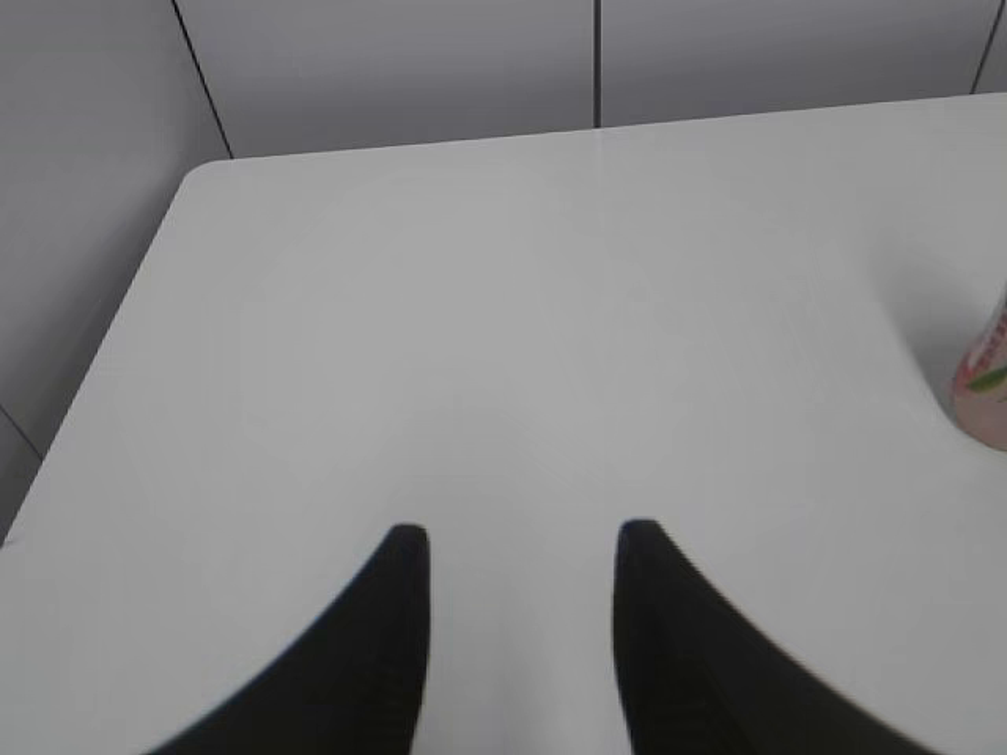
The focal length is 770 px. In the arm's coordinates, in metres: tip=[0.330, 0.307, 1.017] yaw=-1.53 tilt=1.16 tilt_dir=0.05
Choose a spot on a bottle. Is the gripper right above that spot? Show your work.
Bottle: pixel (984, 395)
Where the gripper would land: below the picture
Offset right in the picture ≈ 0.259 m
Offset up in the picture ≈ 0.235 m
Picture right, in the arm's axes = (cos(yaw), sin(yaw)) = (cos(-1.53), sin(-1.53)) = (0.041, -0.999)
Picture up, in the arm's axes = (-sin(yaw), cos(yaw)) = (0.999, 0.041)
Move = offset right * picture right + offset up * picture up = 0.259 * (0.041, -0.999) + 0.235 * (0.999, 0.041) = (0.245, -0.249) m
Target = tip + move = (0.330, 0.307) + (0.245, -0.249) = (0.575, 0.058) m
Distance to move = sqrt(0.245^2 + (-0.249)^2) = 0.349 m
Lined up (within 0.02 m)? 0.349 >= 0.02, so no
